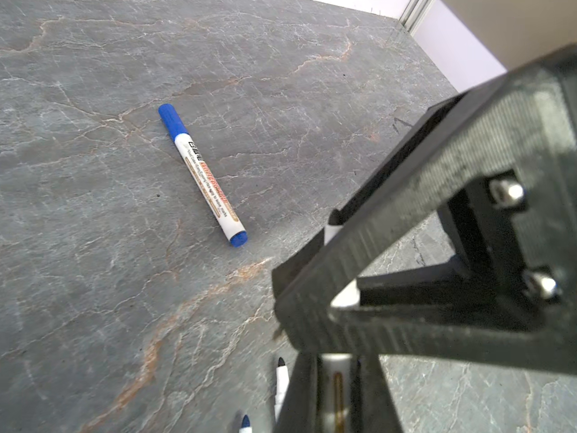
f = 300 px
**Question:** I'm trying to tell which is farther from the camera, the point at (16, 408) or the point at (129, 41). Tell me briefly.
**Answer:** The point at (129, 41), by depth.

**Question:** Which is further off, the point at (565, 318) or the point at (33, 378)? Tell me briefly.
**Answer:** My answer is the point at (33, 378).

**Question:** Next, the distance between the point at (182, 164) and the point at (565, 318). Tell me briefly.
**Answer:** Best guess: 26.5 centimetres.

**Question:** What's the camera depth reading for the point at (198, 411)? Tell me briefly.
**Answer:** That's 19.2 centimetres.

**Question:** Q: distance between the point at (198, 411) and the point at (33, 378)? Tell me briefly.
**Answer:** About 8.4 centimetres, straight-line.

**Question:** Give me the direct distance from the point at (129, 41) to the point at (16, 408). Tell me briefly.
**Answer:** Straight line: 29.4 centimetres.

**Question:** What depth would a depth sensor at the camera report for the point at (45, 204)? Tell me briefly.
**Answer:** It's 22.3 centimetres away.

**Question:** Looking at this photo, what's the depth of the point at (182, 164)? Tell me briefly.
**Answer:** Its depth is about 27.0 centimetres.

